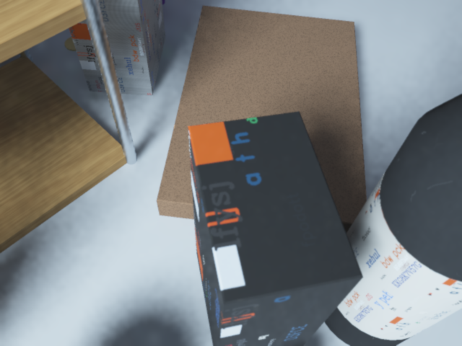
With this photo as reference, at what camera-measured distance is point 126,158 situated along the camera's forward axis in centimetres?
39.0

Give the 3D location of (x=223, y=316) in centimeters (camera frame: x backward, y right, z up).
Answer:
(-18.4, -0.3, -6.1)

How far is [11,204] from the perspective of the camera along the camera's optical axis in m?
0.36

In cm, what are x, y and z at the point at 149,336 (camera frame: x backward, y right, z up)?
(-31.6, -5.9, -11.9)

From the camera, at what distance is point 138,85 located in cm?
43.1

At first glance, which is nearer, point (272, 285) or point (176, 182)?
point (272, 285)

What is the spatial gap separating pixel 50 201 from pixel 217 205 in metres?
0.22

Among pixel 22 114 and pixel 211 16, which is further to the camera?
pixel 211 16

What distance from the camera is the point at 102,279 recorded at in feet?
1.11

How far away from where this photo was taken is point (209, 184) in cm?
19.9

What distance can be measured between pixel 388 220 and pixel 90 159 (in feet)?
0.89

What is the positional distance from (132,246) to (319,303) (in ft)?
0.64

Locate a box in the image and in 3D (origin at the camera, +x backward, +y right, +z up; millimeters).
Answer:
(266, 232), at (-187, 15, -26)

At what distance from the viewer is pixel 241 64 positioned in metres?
0.44

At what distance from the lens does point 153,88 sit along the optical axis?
17.47 inches

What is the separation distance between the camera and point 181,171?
0.36m

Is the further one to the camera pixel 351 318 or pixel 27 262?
pixel 27 262

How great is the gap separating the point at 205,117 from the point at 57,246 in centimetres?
16.7
